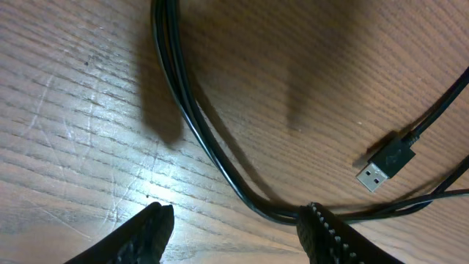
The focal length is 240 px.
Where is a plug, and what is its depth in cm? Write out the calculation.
Pixel: (390, 160)
Endpoints: (364, 185), (405, 144)
Size in pixels = √((405 - 364)² + (185 - 144)²) = 58 px
Physical size ≈ 3.3 cm
Depth = focal length · physical size / size in pixels = 240 · 3.3 / 58 = 13.7 cm
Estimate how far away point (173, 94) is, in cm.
10.4
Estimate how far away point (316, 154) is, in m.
0.136
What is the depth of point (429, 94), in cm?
13.5
